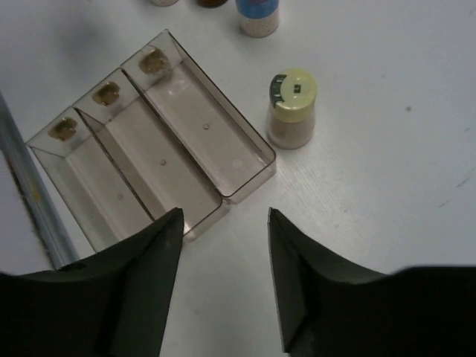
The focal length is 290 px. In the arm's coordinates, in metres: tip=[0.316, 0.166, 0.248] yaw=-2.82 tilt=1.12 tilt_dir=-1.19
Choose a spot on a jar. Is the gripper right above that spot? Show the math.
Jar: at (293, 88)
Going straight down, the gripper lands at: (255, 237)
Error right in the picture ≈ 0.047 m
Error up in the picture ≈ 0.140 m
Picture right, in the arm's axes = (cos(yaw), sin(yaw)) = (cos(-2.82), sin(-2.82)) = (-0.949, -0.316)
Picture up, in the arm's axes = (-sin(yaw), cos(yaw)) = (0.316, -0.949)
Move = error right * picture right + error up * picture up = 0.047 * (-0.949, -0.316) + 0.140 * (0.316, -0.949) = (0.000, -0.148) m
Goal = tip + move = (0.316, 0.166) + (0.000, -0.148) = (0.316, 0.018) m
Length of the move = sqrt(0.000^2 + (-0.148)^2) = 0.148 m
Lined up (within 0.02 m)? 0.148 >= 0.02, so no
